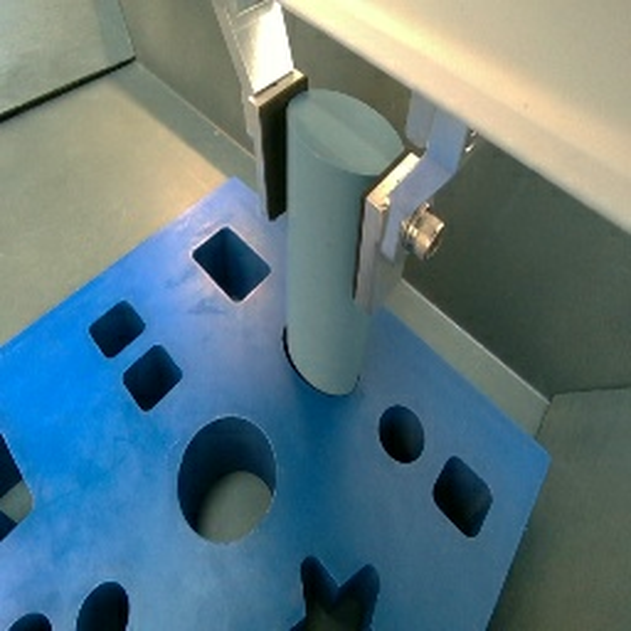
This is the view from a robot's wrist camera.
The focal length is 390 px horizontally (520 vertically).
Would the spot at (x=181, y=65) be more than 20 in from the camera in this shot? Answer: No
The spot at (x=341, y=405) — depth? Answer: Roughly 0.190 m
